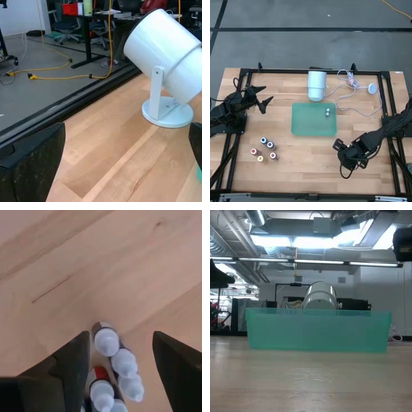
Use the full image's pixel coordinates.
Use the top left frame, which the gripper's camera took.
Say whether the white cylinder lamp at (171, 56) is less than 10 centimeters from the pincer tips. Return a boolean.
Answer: False
